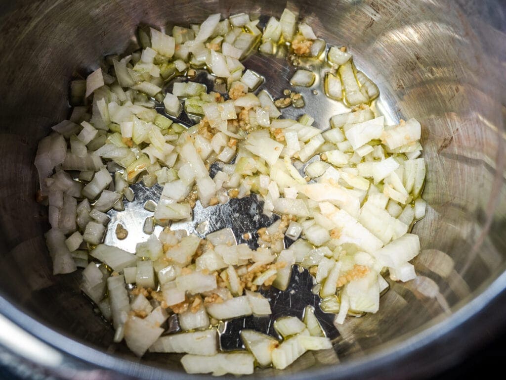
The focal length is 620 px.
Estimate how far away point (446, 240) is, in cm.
27.8
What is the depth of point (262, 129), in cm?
30.5
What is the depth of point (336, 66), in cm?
32.9
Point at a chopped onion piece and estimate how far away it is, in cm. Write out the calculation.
Pixel: (219, 363)
Endpoints: (182, 363), (254, 363)
Span in pixels = 254 - 182 = 72 px
Physical span ≈ 2.9 cm
Distance from the camera = focal length × physical span / span in pixels = 620 × 2.9 / 72 = 25.0 cm
